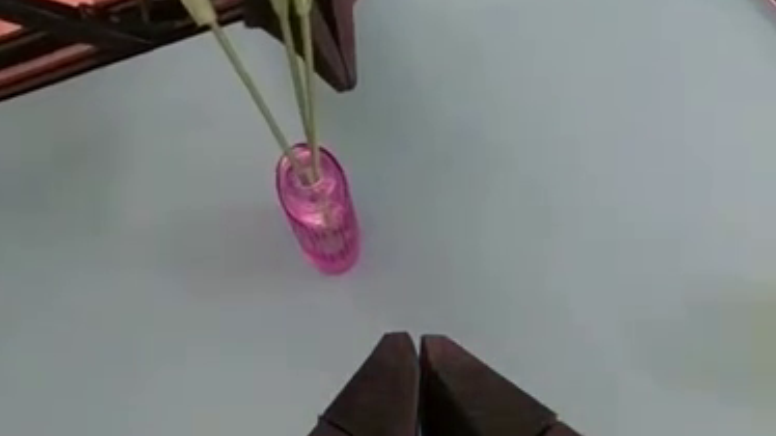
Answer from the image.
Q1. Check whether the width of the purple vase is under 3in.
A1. yes

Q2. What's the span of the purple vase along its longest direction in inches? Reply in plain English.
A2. Tip to tip, the purple vase measures about 3.6in.

